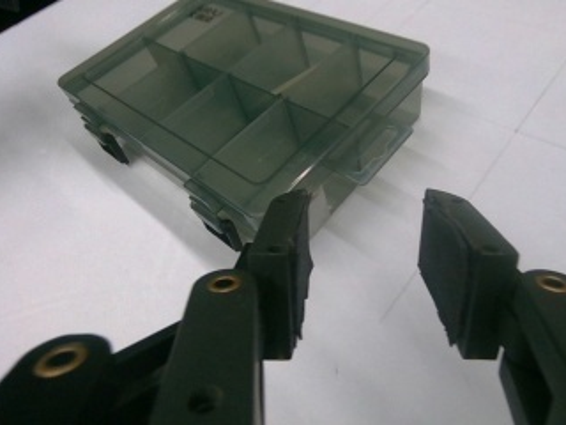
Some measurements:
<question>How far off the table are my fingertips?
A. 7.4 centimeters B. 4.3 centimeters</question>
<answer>A</answer>
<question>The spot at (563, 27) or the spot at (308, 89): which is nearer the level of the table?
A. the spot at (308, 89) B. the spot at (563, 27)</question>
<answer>B</answer>
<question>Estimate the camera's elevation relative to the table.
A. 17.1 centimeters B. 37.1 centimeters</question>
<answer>A</answer>
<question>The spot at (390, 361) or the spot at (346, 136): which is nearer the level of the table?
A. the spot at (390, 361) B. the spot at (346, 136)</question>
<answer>A</answer>
